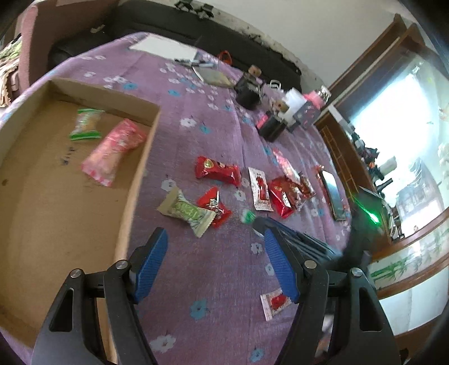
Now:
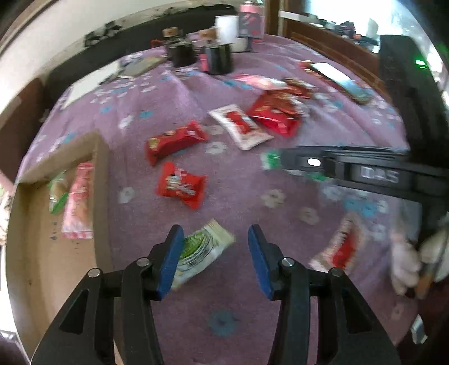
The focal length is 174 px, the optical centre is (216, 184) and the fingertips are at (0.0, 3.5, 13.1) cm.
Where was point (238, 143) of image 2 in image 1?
[254, 203]
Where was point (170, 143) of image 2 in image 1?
[219, 173]
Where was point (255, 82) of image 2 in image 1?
[282, 164]
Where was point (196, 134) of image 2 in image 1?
[234, 178]
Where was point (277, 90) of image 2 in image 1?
[292, 181]
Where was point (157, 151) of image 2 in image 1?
[208, 173]
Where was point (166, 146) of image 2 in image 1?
[215, 173]
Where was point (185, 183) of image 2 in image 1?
[219, 209]
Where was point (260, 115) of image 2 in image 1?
[274, 192]
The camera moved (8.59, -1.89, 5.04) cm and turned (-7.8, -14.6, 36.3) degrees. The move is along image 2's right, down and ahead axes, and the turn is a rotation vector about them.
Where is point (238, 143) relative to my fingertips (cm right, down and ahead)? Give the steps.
Same point in image 1: (254, 203)
Lens distortion: small
Without the rotation = (254, 203) rotated by (7.8, 14.6, -36.3) degrees = (298, 138)
Shift in x = 298 − 238 = 60 px
Pixels from centre = 298 − 216 = 82 px
Depth = (focal length × move right − pixels from centre × move ahead) / shift = (174 × 8.59 − 82 × 5.04) / 60 = (1494.66 − 413.28) / 60 = 1081.38 / 60 = 18.0 cm
Right of the camera = (x − centre x) × depth / focal length = (238 − 216) × 18.0 / 174 = 2.3 cm
Down from the camera = (y − centre y) × depth / focal length = (143 − 184) × 18.0 / 174 = -4.2 cm
From the fingertips = (right, down, depth) − fingertips = (2.3, -4.2, 18.0) − (0.0, 3.5, 13.1) = (2.3, -7.7, 4.9) cm
Between the fingers? no
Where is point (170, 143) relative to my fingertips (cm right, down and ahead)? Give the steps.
Same point in image 1: (219, 173)
Lens distortion: small
Without the rotation = (219, 173) rotated by (7.8, 14.6, -36.3) degrees = (247, 136)
Shift in x = 247 − 170 = 77 px
Pixels from centre = 247 − 216 = 31 px
Depth = (focal length × move right − pixels from centre × move ahead) / shift = (174 × 8.59 − 31 × 5.04) / 77 = (1494.66 − 156.24) / 77 = 1338.42 / 77 = 17.4 cm
Right of the camera ≈ -4.8 cm
Down from the camera ≈ -4.3 cm
From the fingertips = (right, down, depth) − fingertips = (-4.8, -4.3, 17.4) − (0.0, 3.5, 13.1) = (-4.8, -7.8, 4.3) cm
Between the fingers? no
